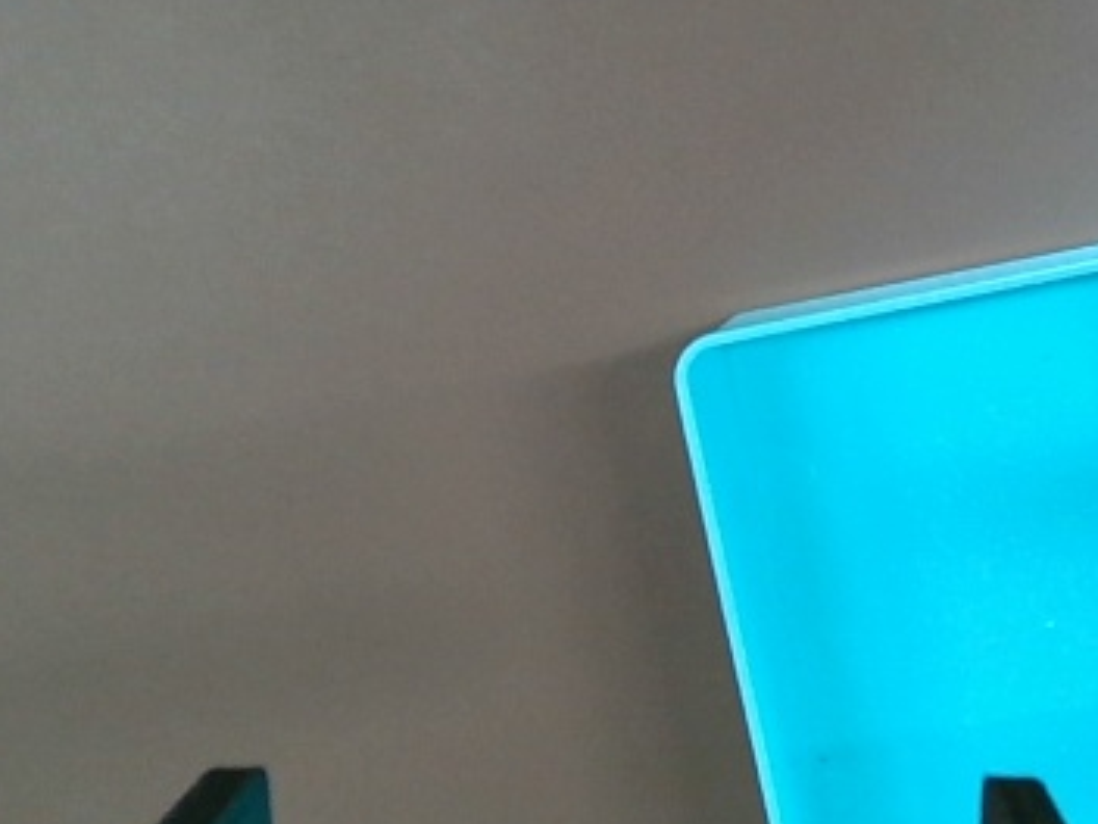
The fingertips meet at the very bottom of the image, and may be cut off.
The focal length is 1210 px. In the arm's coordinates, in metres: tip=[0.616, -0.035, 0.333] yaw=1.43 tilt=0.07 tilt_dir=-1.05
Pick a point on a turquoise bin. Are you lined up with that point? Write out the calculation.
Turquoise bin: pixel (1087, 522)
Where the gripper would land: (722, 398)
Error right in the picture ≈ 0.148 m
Error up in the picture ≈ -0.061 m
Picture right, in the arm's axes = (cos(yaw), sin(yaw)) = (cos(1.43), sin(1.43)) = (0.140, 0.990)
Picture up, in the arm's axes = (-sin(yaw), cos(yaw)) = (-0.990, 0.140)
Move = error right × picture right + error up × picture up = 0.148 × (0.140, 0.990) + (-0.061) × (-0.990, 0.140) = (0.081, 0.138) m
Target = tip + move = (0.616, -0.035) + (0.081, 0.138) = (0.697, 0.103) m
Length of the move = √(0.081² + 0.138²) = 0.160 m
Lined up (within 0.02 m)? 0.160 ≥ 0.02, so no
